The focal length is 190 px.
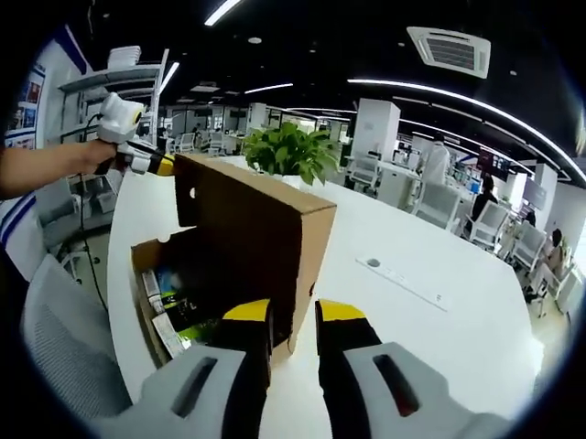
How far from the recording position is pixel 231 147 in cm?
564.3

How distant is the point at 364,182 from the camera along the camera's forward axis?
10.365 ft

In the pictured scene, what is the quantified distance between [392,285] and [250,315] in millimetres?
422

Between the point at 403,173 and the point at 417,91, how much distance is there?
262.2 centimetres

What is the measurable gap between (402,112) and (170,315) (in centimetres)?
708.7

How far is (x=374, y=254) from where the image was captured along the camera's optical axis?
0.521 meters

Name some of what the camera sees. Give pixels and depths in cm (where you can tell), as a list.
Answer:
- potted plant [291,151]: 67.5 cm
- shoe box [247,239]

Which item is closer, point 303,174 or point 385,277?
point 385,277

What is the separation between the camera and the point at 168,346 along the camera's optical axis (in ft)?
0.517

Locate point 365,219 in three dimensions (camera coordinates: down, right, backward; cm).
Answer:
(0.8, 29.3, -75.4)

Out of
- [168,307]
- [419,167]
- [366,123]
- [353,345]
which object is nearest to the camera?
[353,345]

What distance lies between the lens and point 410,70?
2.352 m

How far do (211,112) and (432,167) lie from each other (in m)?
6.752

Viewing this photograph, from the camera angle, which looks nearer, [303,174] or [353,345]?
[353,345]

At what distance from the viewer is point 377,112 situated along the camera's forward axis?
4696mm

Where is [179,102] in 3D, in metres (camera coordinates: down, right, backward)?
(-3.961, -3.988, -4.964)

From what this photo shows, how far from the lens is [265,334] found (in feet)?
0.246

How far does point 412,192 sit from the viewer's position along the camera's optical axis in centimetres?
307.8
